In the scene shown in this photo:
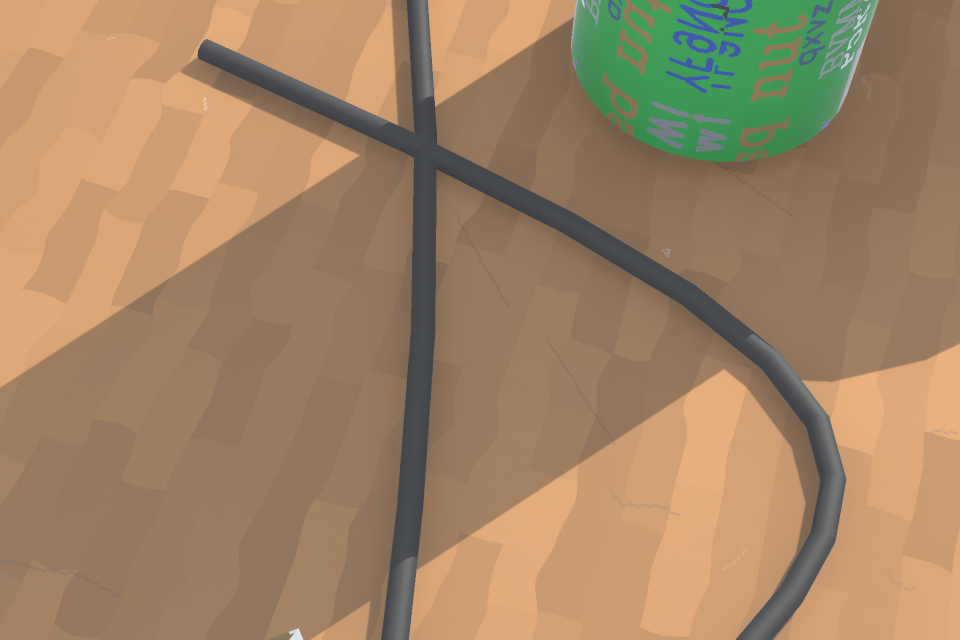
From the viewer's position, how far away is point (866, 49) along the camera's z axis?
1.324 feet

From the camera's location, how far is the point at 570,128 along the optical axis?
1.265ft

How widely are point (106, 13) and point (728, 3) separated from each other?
15.0 cm

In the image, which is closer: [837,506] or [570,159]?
[837,506]

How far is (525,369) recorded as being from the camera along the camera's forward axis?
34.9cm

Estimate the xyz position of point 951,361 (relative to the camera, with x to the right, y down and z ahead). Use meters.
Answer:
(0.098, 0.009, 0.355)

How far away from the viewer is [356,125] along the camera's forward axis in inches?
14.90

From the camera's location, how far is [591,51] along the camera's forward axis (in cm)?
37.3

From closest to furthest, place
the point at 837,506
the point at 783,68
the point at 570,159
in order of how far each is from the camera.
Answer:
the point at 837,506 → the point at 783,68 → the point at 570,159

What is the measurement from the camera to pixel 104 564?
320 millimetres

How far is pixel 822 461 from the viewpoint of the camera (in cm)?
33.5

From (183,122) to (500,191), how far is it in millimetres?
73

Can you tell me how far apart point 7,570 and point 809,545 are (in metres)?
0.150

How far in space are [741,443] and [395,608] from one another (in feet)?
0.258

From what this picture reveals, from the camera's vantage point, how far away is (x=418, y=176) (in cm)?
37.0

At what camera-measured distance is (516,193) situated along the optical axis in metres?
0.368

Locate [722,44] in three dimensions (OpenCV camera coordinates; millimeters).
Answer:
(49, -55, 344)

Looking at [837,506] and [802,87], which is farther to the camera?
[802,87]

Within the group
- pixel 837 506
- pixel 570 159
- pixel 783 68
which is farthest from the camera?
pixel 570 159

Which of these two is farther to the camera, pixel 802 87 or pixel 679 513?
pixel 802 87

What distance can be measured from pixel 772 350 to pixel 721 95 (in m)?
0.054

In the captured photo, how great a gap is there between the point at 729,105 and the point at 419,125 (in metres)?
0.068

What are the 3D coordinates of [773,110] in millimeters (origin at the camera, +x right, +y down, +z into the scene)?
(62, -44, 362)
